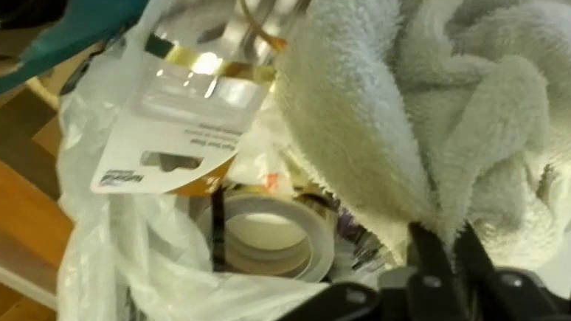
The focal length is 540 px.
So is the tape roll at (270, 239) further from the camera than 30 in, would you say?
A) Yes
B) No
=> B
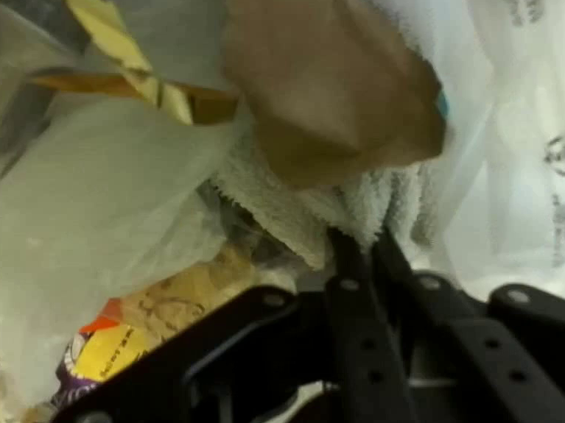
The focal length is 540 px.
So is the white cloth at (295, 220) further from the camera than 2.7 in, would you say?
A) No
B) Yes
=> B
